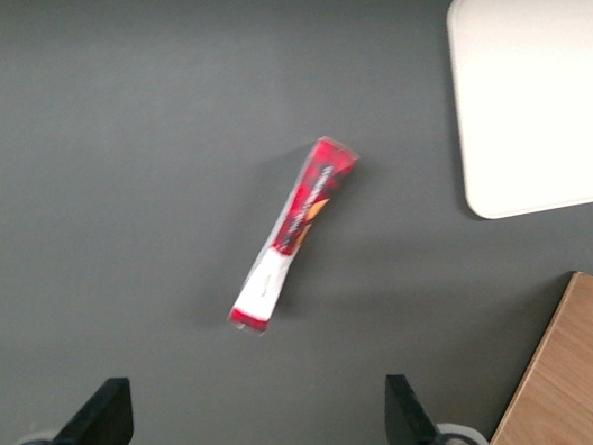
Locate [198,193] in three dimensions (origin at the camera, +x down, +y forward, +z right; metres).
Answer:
(-0.035, 0.531, -0.120)

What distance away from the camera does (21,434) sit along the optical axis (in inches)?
22.53

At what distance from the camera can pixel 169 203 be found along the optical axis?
0.532 metres

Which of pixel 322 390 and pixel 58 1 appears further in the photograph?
pixel 322 390

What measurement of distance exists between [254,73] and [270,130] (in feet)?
0.221

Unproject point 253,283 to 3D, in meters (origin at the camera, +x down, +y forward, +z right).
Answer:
(0.063, 0.445, -0.045)

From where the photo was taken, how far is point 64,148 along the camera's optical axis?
0.517 meters

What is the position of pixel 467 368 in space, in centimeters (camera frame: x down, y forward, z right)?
(19.5, 57.9, 22.9)

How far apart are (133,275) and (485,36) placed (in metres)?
0.510

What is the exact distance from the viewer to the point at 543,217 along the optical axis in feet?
1.805

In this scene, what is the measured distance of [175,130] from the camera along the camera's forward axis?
51.9cm

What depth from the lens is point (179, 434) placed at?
1.903 ft

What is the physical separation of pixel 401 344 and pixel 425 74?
0.337 m

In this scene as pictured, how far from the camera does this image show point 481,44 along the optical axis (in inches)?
20.22

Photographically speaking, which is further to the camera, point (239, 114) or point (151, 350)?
point (151, 350)

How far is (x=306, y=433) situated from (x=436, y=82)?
18.99 inches

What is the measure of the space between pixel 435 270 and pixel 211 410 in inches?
13.80

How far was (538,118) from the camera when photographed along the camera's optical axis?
0.529 meters

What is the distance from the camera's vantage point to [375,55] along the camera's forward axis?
20.25 inches

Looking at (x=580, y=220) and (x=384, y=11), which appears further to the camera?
(x=580, y=220)

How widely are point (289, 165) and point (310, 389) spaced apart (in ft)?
0.975
